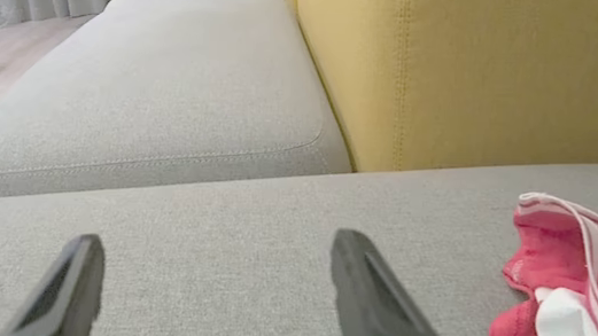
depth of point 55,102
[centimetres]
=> Seen from the camera, point 55,102 lies at a depth of 75.8cm.
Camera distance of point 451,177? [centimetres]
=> The camera's distance to point 451,177 comes out to 50.6cm.
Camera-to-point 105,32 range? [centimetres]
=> Point 105,32 sits 119.0cm from the camera.
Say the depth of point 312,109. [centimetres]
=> From the look of it, point 312,109 is 76.0cm from the camera.
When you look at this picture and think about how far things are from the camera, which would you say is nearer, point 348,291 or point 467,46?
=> Comparing point 348,291 and point 467,46, the smaller distance from the camera belongs to point 348,291.
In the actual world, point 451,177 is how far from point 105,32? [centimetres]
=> Between point 451,177 and point 105,32, the distance is 92.5cm.
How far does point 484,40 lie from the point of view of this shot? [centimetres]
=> Point 484,40 lies at roughly 57.0cm from the camera.
